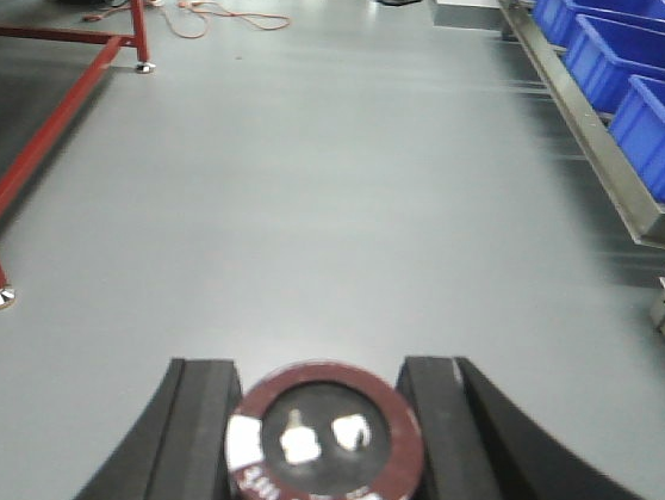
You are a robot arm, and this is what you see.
Prompt: Is the cylindrical capacitor at column 324, row 457 more in the foreground than the spot at pixel column 92, row 295?
1) Yes 2) No
Response: 1

Prompt: Can you tell how far the spot at pixel column 610, row 322 is from the camera?
1) 1.6 m 2) 1.0 m
Response: 1

Prompt: Guess how far the spot at pixel column 69, row 152 is from the lens.
1) 2.0 m 2) 3.3 m 3) 5.4 m
Response: 1

